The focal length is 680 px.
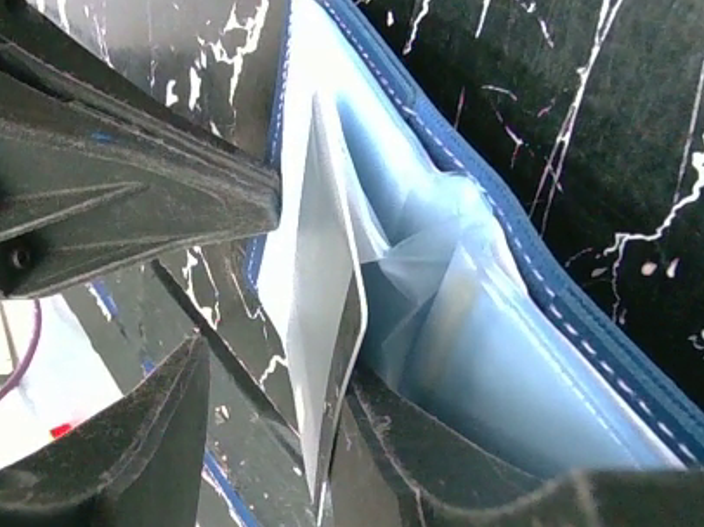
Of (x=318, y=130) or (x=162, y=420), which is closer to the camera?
(x=162, y=420)

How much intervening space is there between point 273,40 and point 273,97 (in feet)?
0.049

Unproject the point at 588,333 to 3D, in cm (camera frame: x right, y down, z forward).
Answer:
(3.3, 1.0, 9.9)

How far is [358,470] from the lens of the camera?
90 mm

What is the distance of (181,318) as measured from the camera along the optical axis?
292 millimetres

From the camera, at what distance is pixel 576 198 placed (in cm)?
11.9

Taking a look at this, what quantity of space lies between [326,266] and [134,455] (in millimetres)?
63

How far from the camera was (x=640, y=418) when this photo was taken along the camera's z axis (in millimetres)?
92

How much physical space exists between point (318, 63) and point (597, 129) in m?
0.058

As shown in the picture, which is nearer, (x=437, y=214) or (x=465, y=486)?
(x=465, y=486)

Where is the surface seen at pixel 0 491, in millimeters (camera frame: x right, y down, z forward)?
(-33, 22, 61)

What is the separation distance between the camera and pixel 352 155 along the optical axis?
0.130 m

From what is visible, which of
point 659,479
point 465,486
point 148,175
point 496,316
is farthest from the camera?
point 148,175

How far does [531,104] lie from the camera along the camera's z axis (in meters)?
0.120

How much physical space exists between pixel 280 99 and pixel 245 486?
179 mm

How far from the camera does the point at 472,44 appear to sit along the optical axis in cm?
12.6

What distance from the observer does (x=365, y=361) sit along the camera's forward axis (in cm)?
12.9

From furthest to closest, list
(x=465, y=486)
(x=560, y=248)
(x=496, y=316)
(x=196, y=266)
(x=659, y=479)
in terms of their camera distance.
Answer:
(x=196, y=266) → (x=560, y=248) → (x=496, y=316) → (x=465, y=486) → (x=659, y=479)

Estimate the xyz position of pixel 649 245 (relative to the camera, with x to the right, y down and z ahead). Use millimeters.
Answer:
(46, -3, 111)

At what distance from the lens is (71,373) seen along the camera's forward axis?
0.501m

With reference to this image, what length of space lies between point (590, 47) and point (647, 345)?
0.049 metres

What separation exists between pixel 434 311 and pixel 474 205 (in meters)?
0.018
